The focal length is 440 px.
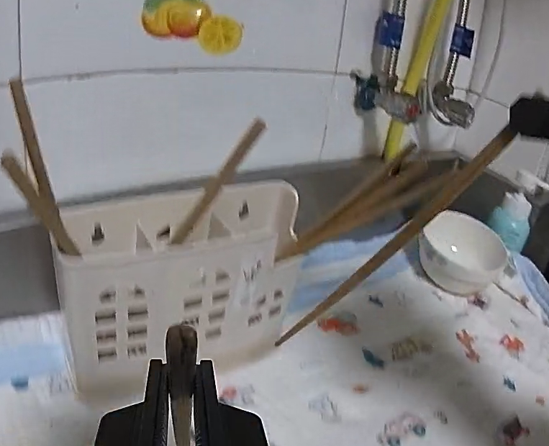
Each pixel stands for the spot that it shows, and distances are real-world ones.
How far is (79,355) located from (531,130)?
0.304 meters

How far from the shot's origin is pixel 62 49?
29.4cm

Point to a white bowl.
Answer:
(463,253)

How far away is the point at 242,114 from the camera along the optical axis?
0.430 m

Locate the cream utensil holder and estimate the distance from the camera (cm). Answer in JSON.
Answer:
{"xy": [178, 285], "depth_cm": 28.4}

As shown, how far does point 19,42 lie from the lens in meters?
0.269

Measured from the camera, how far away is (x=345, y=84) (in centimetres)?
49.7

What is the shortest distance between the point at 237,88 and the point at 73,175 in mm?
174

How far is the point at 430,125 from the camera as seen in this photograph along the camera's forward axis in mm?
644

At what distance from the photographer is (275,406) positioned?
1.118ft

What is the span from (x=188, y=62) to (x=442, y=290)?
1.337 ft

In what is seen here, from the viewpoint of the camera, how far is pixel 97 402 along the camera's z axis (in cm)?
30.5

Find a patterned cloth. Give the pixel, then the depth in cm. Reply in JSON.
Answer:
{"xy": [466, 415], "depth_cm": 36.5}

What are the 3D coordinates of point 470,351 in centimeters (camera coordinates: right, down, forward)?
(22.4, 13.4, 44.6)

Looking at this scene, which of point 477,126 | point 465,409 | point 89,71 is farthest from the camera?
point 477,126

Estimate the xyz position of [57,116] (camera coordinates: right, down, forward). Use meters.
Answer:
(-0.168, -0.089, 0.316)

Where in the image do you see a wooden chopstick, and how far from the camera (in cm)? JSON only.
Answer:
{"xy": [182, 372], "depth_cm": 11.2}

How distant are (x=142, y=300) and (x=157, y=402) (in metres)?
0.190

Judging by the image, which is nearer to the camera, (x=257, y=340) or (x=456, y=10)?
(x=257, y=340)

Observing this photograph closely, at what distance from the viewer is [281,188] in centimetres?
37.3

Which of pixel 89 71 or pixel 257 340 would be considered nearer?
pixel 89 71

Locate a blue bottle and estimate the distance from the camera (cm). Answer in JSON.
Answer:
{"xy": [511, 221], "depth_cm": 57.9}
